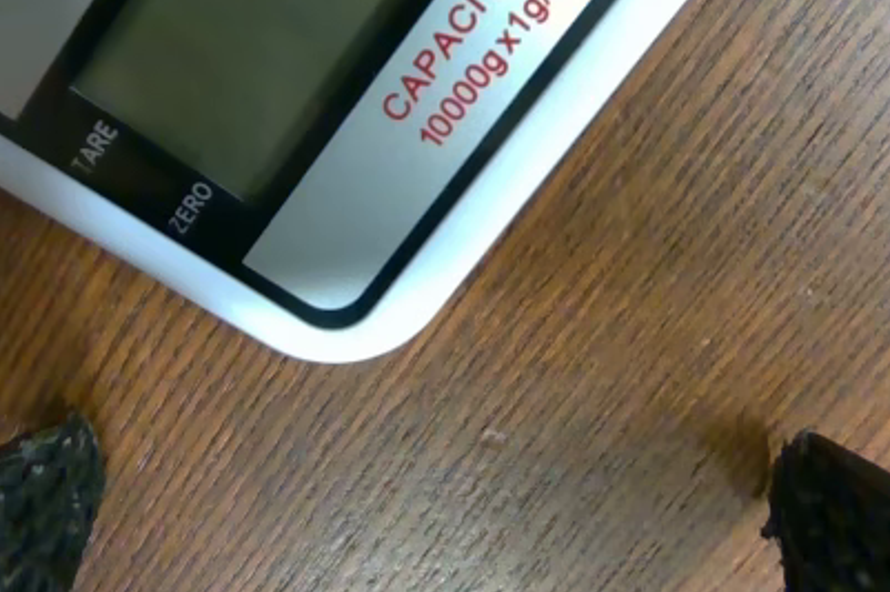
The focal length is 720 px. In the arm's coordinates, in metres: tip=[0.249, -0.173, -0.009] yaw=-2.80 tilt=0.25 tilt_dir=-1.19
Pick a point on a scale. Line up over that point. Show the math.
Scale: at (267, 29)
Spot straight below the gripper: (442, 455)
Offset right in the picture: about -0.016 m
Offset up in the picture: about 0.056 m
Picture right, in the arm's axes = (cos(yaw), sin(yaw)) = (cos(-2.80), sin(-2.80)) = (-0.942, -0.335)
Picture up, in the arm's axes = (-sin(yaw), cos(yaw)) = (0.335, -0.942)
Move = offset right * picture right + offset up * picture up = -0.016 * (-0.942, -0.335) + 0.056 * (0.335, -0.942) = (0.034, -0.047) m
Target = tip + move = (0.249, -0.173) + (0.034, -0.047) = (0.283, -0.220) m
Length of the move = sqrt(0.034^2 + (-0.047)^2) = 0.058 m
Lined up already (within 0.02 m)? 0.058 >= 0.02, so no
